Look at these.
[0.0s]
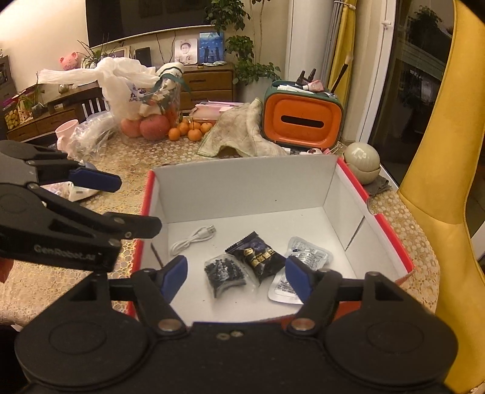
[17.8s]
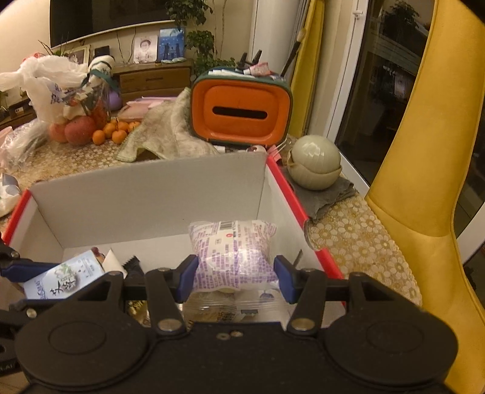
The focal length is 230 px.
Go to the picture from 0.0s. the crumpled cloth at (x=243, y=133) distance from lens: 54.2 cm.
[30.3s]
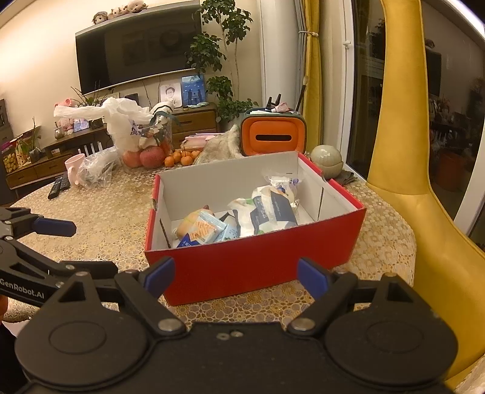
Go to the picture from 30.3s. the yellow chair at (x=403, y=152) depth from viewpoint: 42.6 cm.
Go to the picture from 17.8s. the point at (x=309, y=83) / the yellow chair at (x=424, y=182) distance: 122.5 cm.
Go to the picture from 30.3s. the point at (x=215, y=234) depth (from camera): 32.5 cm.
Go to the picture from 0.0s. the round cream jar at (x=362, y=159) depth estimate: 40.2 cm.
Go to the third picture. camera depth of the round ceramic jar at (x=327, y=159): 51.7 cm.
